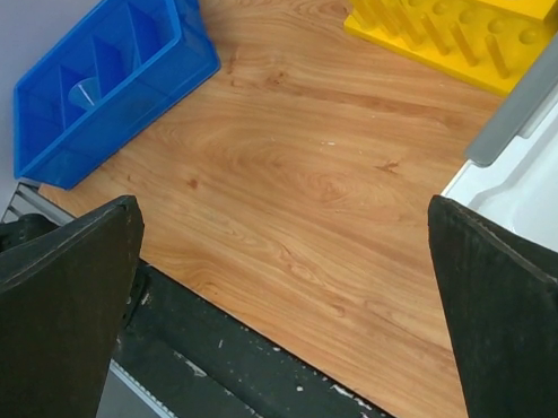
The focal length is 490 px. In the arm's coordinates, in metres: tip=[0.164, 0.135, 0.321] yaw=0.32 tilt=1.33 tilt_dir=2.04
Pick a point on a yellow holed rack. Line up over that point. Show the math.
Yellow holed rack: pixel (453, 6)
Going straight down, the gripper lands at: (484, 303)
Error right in the picture: about 0.030 m (as if seen from straight overhead; perspective puts the point's pixel left of the landing spot)
Error up in the picture: about 0.230 m
Picture right, in the arm's axes = (cos(yaw), sin(yaw)) = (cos(0.32), sin(0.32)) = (0.949, 0.315)
Picture up, in the arm's axes = (-sin(yaw), cos(yaw)) = (-0.315, 0.949)
Move = error right * picture right + error up * picture up = 0.030 * (0.949, 0.315) + 0.230 * (-0.315, 0.949) = (-0.044, 0.228) m
New position = tip + move = (0.164, 0.135) + (-0.044, 0.228) = (0.120, 0.363) m
Length of the move = sqrt((-0.044)^2 + 0.228^2) = 0.232 m
Lined up before moving (within 0.02 m)? 0.232 >= 0.02, so no
